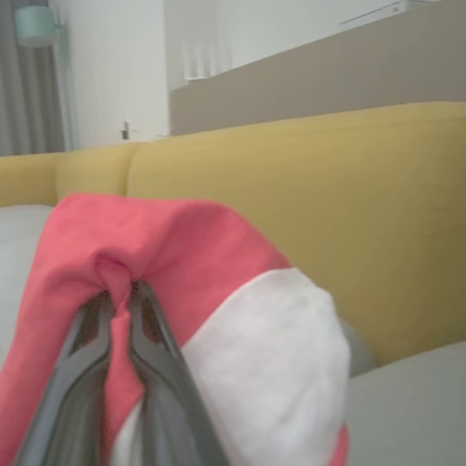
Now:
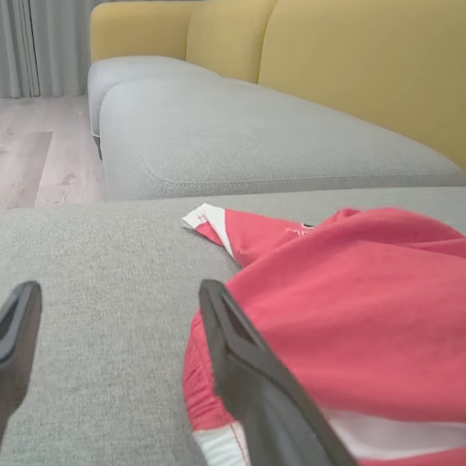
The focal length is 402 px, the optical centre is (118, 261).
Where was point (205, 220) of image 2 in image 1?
out of view
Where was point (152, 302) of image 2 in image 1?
out of view
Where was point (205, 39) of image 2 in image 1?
[73, 187]
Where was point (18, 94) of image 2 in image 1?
out of view
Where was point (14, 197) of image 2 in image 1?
out of view
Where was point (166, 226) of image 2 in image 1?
out of view
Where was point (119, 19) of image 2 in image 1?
out of view
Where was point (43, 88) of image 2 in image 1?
out of view
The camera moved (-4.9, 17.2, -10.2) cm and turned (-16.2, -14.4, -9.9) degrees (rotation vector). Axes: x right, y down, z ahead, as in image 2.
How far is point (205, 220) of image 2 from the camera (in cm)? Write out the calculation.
Match in image 1: out of view, so can't triangulate
Depth: about 33.6 cm
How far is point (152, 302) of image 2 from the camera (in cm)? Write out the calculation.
Match in image 1: out of view, so can't triangulate
Depth: about 25.5 cm
